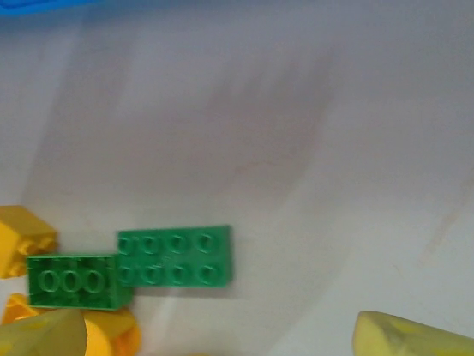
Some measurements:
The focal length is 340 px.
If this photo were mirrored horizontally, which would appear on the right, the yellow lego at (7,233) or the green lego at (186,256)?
the yellow lego
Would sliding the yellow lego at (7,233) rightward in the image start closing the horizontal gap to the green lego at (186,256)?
yes
